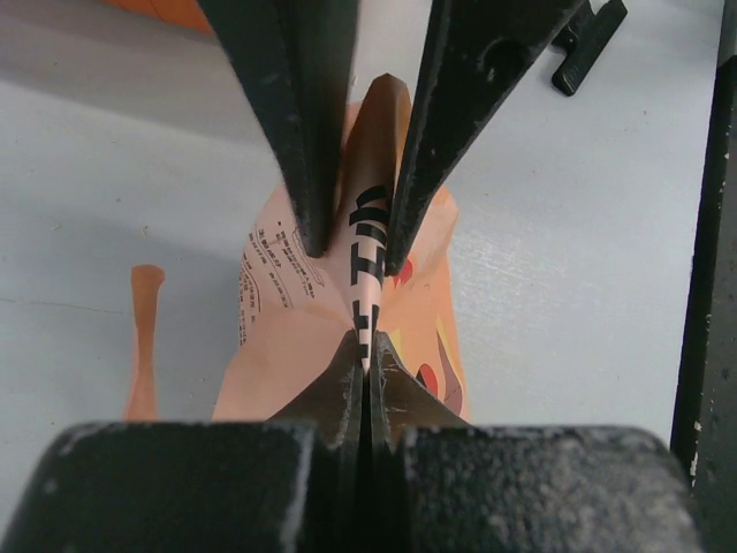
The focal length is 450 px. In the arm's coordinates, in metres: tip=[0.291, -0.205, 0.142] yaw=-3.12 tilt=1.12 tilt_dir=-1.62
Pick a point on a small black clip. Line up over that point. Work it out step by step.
Small black clip: at (587, 35)
Spot straight below the gripper: (371, 332)
Gap right in the picture ≈ 0.186 m
Gap up in the picture ≈ 0.249 m
Picture right, in the arm's axes = (cos(yaw), sin(yaw)) = (cos(-3.12), sin(-3.12)) = (-1.000, -0.022)
Picture up, in the arm's axes = (-sin(yaw), cos(yaw)) = (0.022, -1.000)
Move = gap right × picture right + gap up × picture up = 0.186 × (-1.000, -0.022) + 0.249 × (0.022, -1.000) = (-0.181, -0.253) m
Target = tip + move = (0.291, -0.205) + (-0.181, -0.253) = (0.110, -0.458) m
Distance to move = √((-0.181)² + (-0.253)²) = 0.311 m
Lined up already (within 0.02 m)? 0.311 ≥ 0.02, so no
